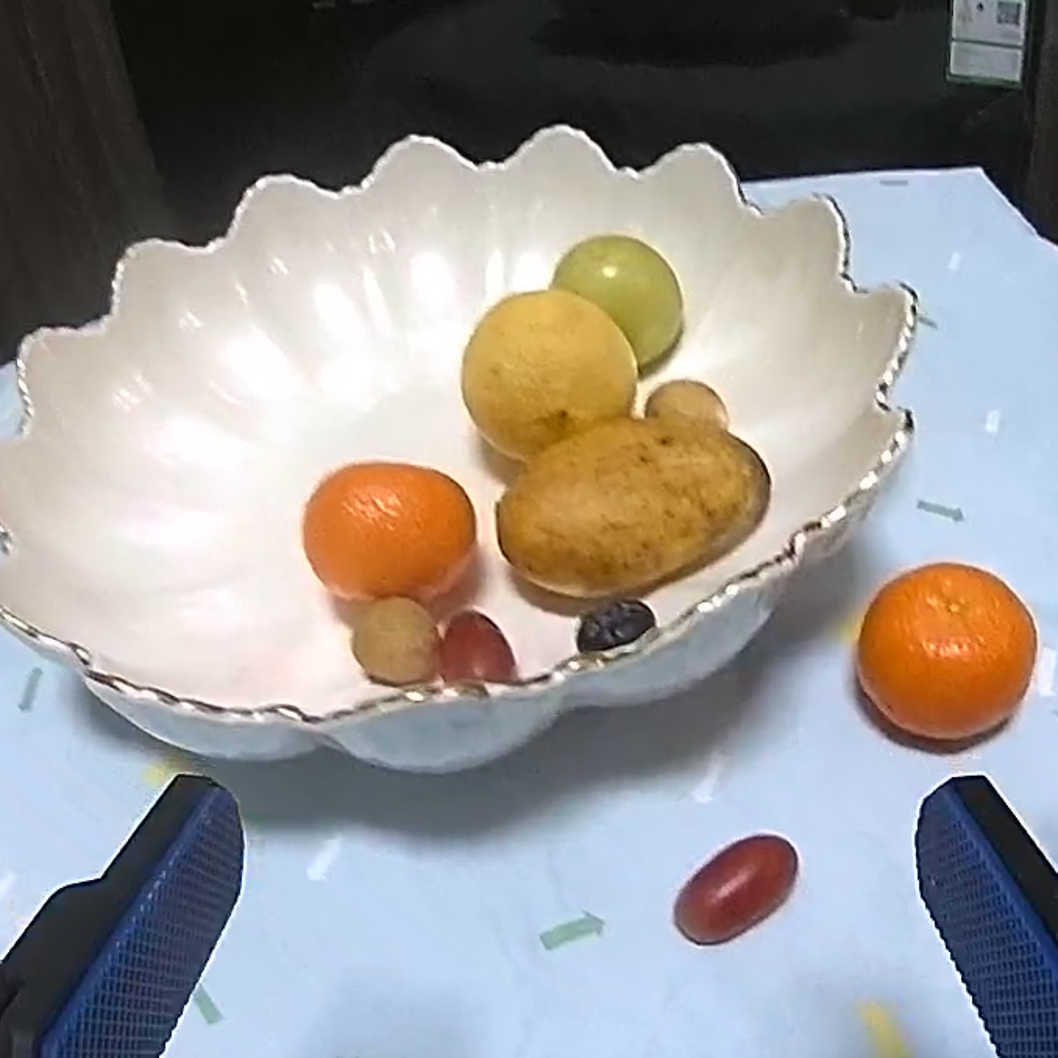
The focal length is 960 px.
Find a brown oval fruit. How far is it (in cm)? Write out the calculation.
Position in the image: (632, 507)
Edges: (507, 561), (751, 450)
Span in pixels = sqrt((751 - 507)**2 + (561 - 450)**2) = 268 px
True span ~ 7.4 cm
Distance from the camera = focal length * true span / span in pixels = 960 * 7.4 / 268 = 26.5 cm
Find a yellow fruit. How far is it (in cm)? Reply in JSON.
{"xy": [546, 376], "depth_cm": 27.2}
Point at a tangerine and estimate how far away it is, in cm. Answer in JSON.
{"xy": [387, 532], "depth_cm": 24.2}
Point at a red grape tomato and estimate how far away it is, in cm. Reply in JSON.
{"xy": [734, 888], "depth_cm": 19.3}
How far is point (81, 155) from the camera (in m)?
0.593
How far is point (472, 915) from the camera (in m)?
0.206
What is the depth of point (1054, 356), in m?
0.331
